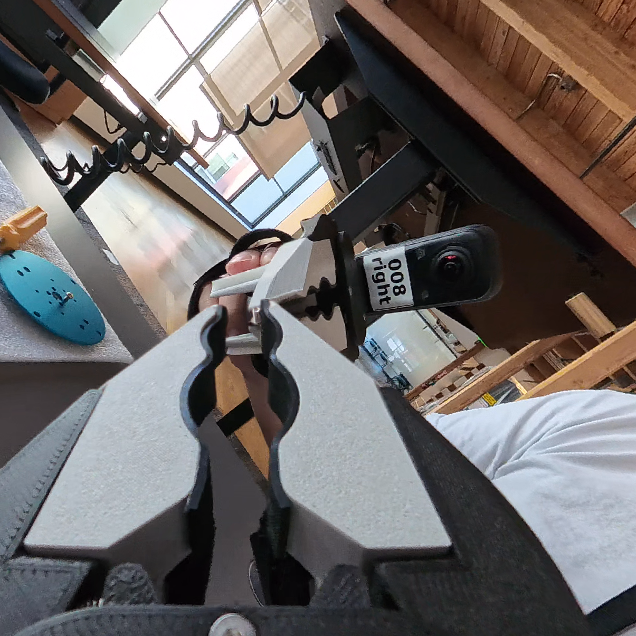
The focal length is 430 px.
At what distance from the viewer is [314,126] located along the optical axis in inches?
38.79

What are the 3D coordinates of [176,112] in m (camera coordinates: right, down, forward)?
(-1.596, -2.220, 4.580)

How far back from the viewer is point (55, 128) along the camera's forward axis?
2954mm

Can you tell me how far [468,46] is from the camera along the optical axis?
5.07 m

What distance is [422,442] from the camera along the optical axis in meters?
0.09

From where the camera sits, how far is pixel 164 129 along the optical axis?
1.68m

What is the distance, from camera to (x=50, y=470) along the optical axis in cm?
6.7

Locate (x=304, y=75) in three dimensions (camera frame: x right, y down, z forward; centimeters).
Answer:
(-4.1, -47.7, 88.6)

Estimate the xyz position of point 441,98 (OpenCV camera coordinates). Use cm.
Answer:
(16.7, -31.7, 68.6)

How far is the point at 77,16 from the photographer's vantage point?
1.46m

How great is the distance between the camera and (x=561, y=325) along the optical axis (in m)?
0.94

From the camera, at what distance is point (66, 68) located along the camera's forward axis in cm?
129.0
